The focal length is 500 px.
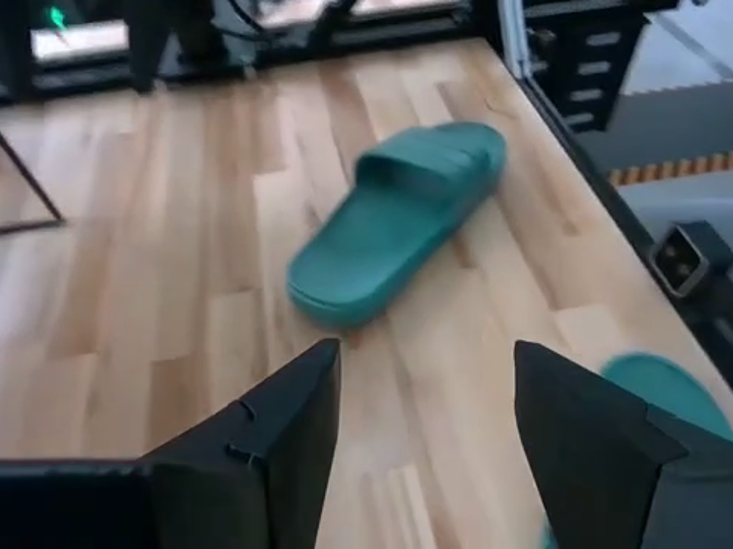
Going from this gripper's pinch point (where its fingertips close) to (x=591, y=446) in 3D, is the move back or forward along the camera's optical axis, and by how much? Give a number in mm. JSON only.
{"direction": "back", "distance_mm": 39}

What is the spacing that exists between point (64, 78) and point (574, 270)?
637 mm

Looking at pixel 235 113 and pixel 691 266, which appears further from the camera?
pixel 235 113

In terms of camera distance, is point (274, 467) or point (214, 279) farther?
point (214, 279)

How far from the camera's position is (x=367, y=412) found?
1.152 ft

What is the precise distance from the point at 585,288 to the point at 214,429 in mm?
391

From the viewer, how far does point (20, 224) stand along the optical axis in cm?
49.0

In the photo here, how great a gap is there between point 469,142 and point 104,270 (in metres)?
0.347

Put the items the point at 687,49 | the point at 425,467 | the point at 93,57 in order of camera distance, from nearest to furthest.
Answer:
the point at 425,467, the point at 93,57, the point at 687,49

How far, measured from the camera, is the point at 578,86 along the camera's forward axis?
0.738 meters

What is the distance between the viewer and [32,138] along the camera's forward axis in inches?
22.78

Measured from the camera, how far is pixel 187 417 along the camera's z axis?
358mm

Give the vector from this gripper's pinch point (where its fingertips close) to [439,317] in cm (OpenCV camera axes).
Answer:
(4.3, 1.5, 28.6)

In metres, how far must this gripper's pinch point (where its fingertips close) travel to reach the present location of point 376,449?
0.247

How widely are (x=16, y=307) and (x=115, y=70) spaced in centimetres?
34.9

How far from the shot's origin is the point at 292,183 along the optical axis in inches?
19.89

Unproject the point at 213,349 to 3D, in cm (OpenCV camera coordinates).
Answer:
(-11.9, 5.9, 39.0)

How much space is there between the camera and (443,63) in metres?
0.632

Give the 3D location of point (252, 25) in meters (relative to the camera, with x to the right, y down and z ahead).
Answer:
(-0.144, -0.318, 0.637)

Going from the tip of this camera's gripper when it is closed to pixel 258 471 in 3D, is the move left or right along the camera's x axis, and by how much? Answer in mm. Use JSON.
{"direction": "left", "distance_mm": 28}

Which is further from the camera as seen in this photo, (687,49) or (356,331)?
(687,49)

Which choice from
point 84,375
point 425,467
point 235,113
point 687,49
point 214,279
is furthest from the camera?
point 687,49

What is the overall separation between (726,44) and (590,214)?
257.0 cm

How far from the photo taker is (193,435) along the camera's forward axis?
0.215 ft

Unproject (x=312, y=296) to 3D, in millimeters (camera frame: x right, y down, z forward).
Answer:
(-39, 16, 367)

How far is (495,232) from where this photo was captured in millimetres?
446

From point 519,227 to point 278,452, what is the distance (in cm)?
41.8
